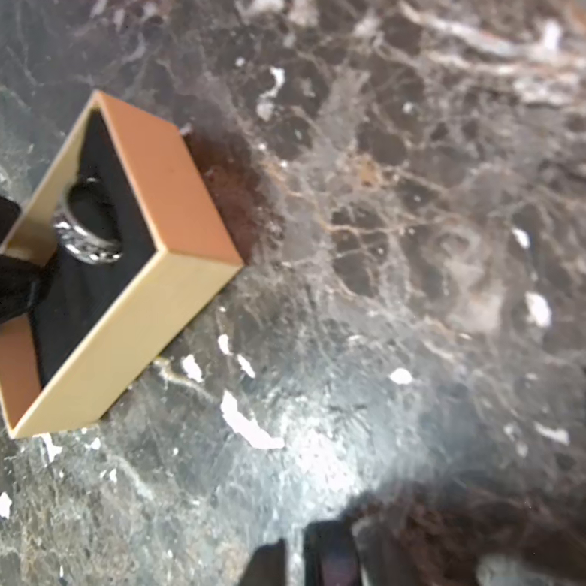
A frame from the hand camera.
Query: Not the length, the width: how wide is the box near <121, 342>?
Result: 3 inches
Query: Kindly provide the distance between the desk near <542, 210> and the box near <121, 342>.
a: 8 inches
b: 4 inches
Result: b
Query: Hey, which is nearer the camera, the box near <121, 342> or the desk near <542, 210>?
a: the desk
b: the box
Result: a
